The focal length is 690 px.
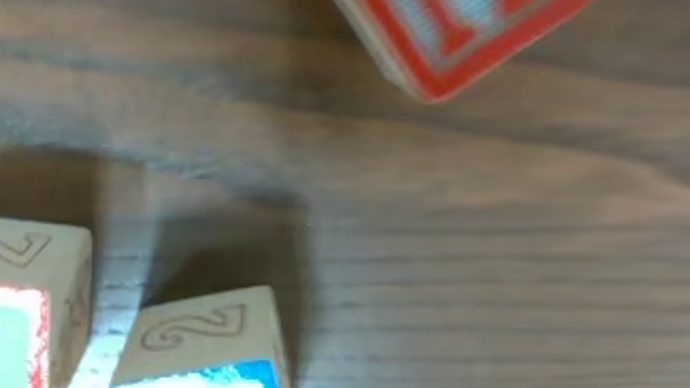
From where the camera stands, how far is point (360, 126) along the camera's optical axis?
0.14 metres

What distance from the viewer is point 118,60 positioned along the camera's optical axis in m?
0.13

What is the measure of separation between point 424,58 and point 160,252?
0.07m

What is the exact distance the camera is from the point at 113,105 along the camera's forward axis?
13.0 centimetres

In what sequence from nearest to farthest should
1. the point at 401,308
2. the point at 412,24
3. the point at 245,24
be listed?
the point at 412,24, the point at 245,24, the point at 401,308

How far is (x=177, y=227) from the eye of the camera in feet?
0.46

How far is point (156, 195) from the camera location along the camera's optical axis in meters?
0.14

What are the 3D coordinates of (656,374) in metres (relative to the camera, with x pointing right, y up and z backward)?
(0.066, -0.039, -0.160)

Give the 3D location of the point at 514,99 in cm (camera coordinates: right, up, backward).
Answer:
(3.2, 1.8, -13.9)

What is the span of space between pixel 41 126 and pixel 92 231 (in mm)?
24

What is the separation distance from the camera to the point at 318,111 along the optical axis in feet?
0.44

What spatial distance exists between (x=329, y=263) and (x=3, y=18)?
0.264 ft

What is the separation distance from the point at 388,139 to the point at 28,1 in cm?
7.4

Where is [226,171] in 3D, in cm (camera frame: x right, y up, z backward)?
(-2.4, 0.4, -13.7)

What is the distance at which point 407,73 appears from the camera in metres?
0.10

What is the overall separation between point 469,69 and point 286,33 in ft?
0.13

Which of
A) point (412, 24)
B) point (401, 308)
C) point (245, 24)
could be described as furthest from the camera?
point (401, 308)

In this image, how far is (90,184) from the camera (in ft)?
0.44

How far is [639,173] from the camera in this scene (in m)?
0.15

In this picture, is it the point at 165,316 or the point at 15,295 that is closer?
the point at 15,295

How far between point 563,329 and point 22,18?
5.01 inches

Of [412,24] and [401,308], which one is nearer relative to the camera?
[412,24]

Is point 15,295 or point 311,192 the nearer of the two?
point 15,295
